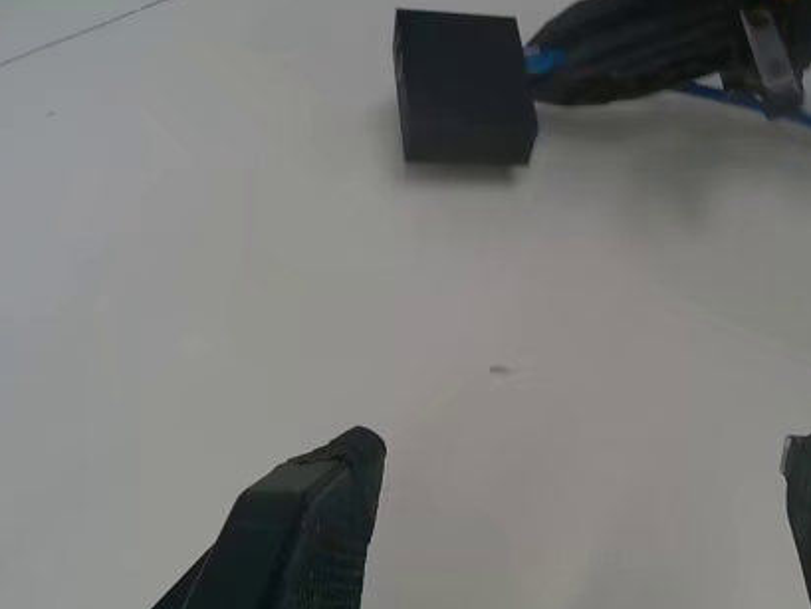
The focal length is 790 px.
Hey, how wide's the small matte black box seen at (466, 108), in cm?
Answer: It measures about 4.4 cm.
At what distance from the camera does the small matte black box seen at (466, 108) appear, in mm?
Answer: Depth: 256 mm.
